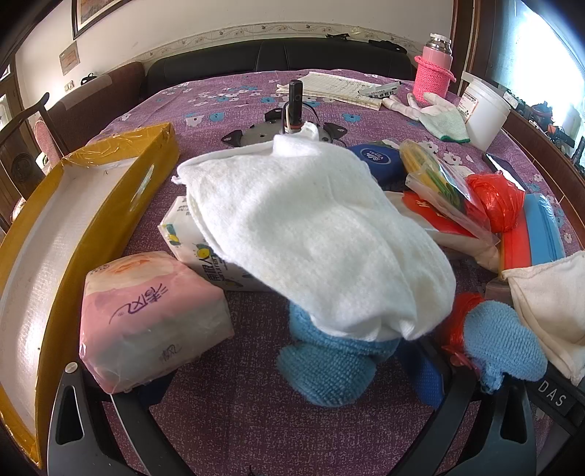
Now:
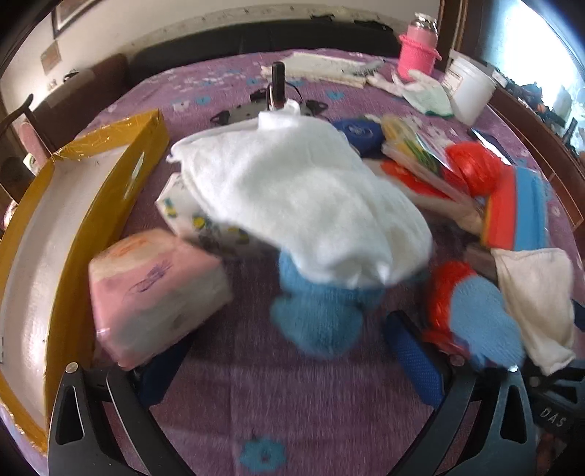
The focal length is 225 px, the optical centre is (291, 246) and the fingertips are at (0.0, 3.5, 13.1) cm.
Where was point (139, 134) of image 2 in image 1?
[148, 147]
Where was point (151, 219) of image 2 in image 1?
[154, 239]
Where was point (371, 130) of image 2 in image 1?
[389, 156]
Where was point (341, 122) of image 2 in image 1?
[357, 147]
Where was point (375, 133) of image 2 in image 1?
[393, 159]
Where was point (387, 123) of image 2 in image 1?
[407, 151]
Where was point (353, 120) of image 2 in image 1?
[370, 145]
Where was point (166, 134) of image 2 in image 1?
[176, 149]
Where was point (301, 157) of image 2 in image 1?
[321, 190]
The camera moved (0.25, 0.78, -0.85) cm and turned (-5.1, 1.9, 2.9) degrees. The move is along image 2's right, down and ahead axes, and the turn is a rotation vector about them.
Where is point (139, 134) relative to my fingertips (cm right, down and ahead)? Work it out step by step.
In image 1: (148, 147)
Lens distortion: too large to triangulate
Estimated depth ≈ 14.6 cm
Right of the camera ≈ -13.4 cm
Down from the camera ≈ -9.8 cm
From the fingertips = (right, down, depth) - fingertips = (-13.4, -9.8, 14.6) - (0.0, 3.5, 13.1) = (-13.4, -13.3, 1.5) cm
Is that point where the fingertips would close? no
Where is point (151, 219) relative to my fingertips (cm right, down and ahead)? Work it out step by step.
In image 1: (154, 239)
Lens distortion: too large to triangulate
Estimated depth ≈ 14.8 cm
Right of the camera ≈ -10.7 cm
Down from the camera ≈ -2.0 cm
From the fingertips = (right, down, depth) - fingertips = (-10.7, -2.0, 14.8) - (0.0, 3.5, 13.1) = (-10.7, -5.5, 1.7) cm
Is that point where the fingertips would close? no
